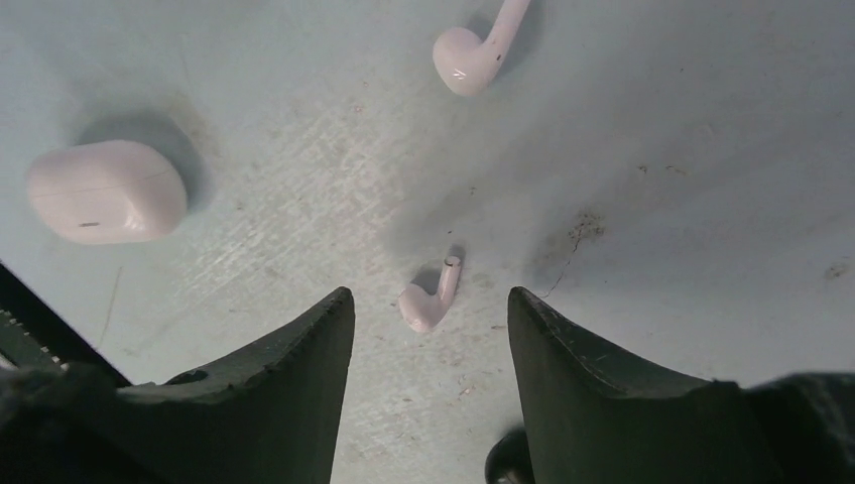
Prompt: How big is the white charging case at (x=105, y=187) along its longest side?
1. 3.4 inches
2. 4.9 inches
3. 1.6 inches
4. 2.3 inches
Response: 4. 2.3 inches

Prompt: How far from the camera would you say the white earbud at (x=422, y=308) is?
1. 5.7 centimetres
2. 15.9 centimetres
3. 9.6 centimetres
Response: 2. 15.9 centimetres

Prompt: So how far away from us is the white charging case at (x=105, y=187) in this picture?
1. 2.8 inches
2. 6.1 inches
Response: 2. 6.1 inches

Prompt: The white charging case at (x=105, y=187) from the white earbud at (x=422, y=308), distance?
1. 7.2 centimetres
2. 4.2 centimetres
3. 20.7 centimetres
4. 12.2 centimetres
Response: 4. 12.2 centimetres

